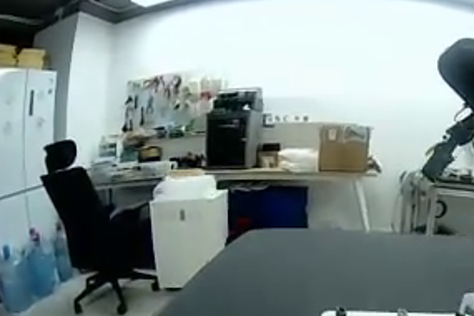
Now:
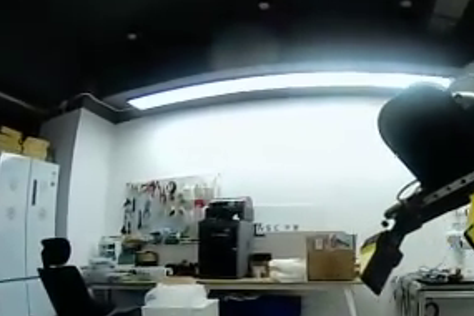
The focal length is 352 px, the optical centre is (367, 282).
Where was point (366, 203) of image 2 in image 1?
[385, 97]
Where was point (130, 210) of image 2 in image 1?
[132, 107]
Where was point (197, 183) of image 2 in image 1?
[203, 76]
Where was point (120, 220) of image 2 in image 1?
[121, 118]
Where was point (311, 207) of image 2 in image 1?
[323, 98]
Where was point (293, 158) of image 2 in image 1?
[306, 50]
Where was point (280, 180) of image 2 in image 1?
[291, 71]
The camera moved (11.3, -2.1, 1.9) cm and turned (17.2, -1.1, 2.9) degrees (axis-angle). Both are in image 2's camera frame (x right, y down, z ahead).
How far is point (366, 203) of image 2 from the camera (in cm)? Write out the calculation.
Match in image 1: (385, 97)
Lens distortion: too large to triangulate
Depth ≈ 308.6 cm
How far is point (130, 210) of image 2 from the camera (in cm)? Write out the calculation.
Match in image 1: (132, 107)
Lens distortion: too large to triangulate
Depth ≈ 303.6 cm
